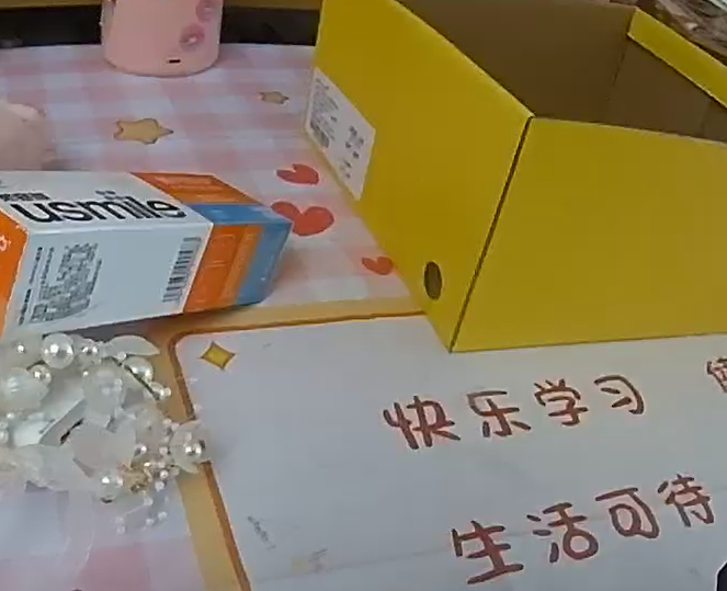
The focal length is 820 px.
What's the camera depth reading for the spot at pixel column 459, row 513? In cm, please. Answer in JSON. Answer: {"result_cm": 30}
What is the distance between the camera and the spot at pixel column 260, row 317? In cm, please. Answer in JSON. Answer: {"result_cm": 37}
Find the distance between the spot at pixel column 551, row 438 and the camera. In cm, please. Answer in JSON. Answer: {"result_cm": 35}
